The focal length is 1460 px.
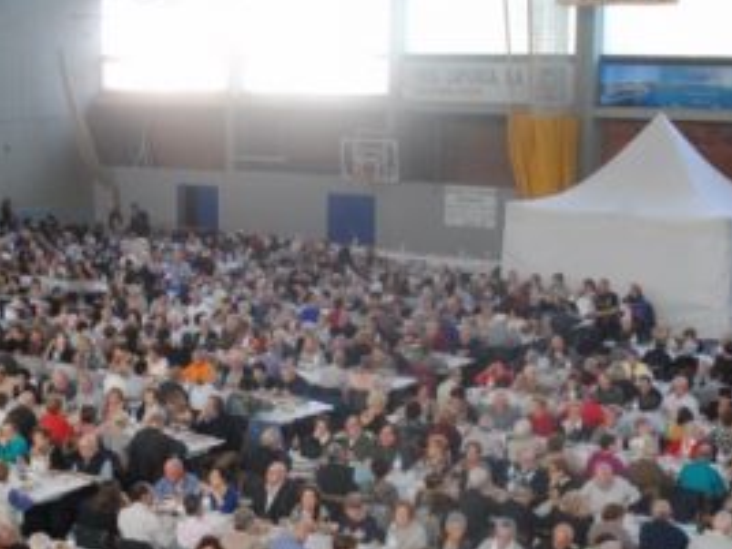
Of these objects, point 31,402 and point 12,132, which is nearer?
point 31,402

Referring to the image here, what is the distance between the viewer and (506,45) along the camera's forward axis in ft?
93.7

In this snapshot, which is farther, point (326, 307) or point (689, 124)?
point (689, 124)

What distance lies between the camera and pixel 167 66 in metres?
34.5

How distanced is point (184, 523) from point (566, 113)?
1810 cm

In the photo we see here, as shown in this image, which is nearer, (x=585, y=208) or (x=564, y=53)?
(x=585, y=208)

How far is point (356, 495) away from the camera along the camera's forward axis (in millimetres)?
11557

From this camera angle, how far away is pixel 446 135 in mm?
30909

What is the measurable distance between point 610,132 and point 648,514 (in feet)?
57.5

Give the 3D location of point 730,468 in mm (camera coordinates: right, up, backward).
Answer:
(3252, -1732, -12952)

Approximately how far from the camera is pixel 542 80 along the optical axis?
89.7 feet

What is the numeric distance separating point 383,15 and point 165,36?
601 centimetres

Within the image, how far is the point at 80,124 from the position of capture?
34885 millimetres

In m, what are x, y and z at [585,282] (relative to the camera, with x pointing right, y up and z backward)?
(3.44, -0.14, -23.00)

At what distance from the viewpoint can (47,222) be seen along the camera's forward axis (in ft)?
103

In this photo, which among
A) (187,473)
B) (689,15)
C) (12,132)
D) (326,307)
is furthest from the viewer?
(12,132)

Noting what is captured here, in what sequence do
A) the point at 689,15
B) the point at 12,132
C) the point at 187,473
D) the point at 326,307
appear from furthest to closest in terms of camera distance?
the point at 12,132
the point at 689,15
the point at 326,307
the point at 187,473

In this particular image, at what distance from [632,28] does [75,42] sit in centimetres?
1372

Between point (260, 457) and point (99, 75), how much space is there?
23380 millimetres

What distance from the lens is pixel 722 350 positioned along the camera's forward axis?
19.0 meters

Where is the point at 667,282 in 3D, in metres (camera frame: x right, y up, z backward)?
(4.68, -0.14, -22.77)

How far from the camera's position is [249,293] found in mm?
22038

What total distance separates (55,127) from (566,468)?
24.3m
